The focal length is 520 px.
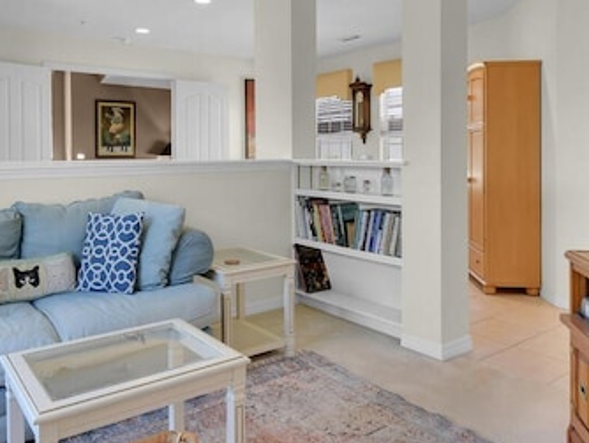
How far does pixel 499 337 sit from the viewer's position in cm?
346

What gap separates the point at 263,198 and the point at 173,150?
10.3 feet

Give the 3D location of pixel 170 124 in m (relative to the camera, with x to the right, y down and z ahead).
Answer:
(-1.81, -1.43, 7.42)

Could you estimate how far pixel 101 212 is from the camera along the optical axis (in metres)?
2.95

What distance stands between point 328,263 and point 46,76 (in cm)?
391

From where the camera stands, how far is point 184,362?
5.86ft

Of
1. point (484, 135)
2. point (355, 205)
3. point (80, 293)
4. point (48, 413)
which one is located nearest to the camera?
point (48, 413)

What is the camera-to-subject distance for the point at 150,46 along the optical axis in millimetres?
6372

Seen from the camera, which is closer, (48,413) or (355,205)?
(48,413)

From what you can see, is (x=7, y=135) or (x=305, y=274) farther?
(x=7, y=135)

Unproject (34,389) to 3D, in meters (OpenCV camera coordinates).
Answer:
(-0.74, 0.46, 1.52)

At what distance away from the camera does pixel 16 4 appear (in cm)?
446

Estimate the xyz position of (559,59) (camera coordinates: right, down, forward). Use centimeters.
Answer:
(198, -123, 387)

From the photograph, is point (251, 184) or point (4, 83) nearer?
point (251, 184)

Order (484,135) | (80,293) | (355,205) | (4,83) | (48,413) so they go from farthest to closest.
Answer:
1. (4,83)
2. (484,135)
3. (355,205)
4. (80,293)
5. (48,413)

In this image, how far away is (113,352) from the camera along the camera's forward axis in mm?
1853

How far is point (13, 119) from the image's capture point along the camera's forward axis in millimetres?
5428

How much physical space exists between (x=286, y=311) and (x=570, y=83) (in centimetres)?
269

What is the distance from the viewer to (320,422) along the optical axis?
2.38 m

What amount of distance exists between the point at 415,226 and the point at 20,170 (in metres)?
2.29

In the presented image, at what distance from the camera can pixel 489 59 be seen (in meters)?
5.19

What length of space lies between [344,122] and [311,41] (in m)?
2.72

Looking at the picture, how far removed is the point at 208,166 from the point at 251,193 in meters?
0.40
